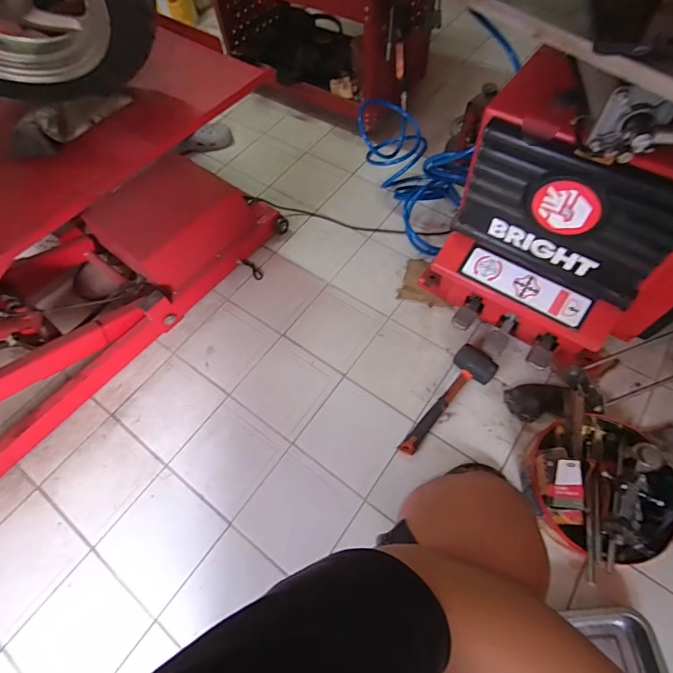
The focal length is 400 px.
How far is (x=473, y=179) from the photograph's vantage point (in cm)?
67.9

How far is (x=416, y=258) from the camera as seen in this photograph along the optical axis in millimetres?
1099

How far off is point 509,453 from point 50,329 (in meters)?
1.077

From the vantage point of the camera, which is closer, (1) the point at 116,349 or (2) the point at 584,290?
(2) the point at 584,290

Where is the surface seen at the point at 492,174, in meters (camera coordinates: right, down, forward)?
(0.260, -0.271, 0.655)

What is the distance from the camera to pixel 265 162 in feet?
4.461

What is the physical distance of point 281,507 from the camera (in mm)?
837

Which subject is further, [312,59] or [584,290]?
[312,59]

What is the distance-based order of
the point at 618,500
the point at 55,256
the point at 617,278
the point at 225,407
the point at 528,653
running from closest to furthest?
the point at 528,653 → the point at 617,278 → the point at 618,500 → the point at 225,407 → the point at 55,256

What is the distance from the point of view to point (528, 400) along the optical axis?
899 millimetres

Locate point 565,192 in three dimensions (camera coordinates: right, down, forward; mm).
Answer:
(354, -224, 606)

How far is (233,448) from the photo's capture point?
0.899 meters

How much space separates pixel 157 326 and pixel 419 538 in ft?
2.878

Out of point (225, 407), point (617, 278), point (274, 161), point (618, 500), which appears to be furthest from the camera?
point (274, 161)

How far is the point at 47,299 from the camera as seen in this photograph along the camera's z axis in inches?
43.68

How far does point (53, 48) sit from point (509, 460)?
1.157 m

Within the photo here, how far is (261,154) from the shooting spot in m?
1.380

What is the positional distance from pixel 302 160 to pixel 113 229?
0.634 meters

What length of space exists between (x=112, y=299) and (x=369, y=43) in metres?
0.999

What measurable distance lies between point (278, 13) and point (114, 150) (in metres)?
1.339

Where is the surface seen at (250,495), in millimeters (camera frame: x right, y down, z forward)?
(-181, 335, 853)

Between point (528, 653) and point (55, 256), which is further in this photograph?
point (55, 256)

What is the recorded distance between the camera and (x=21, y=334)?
917mm
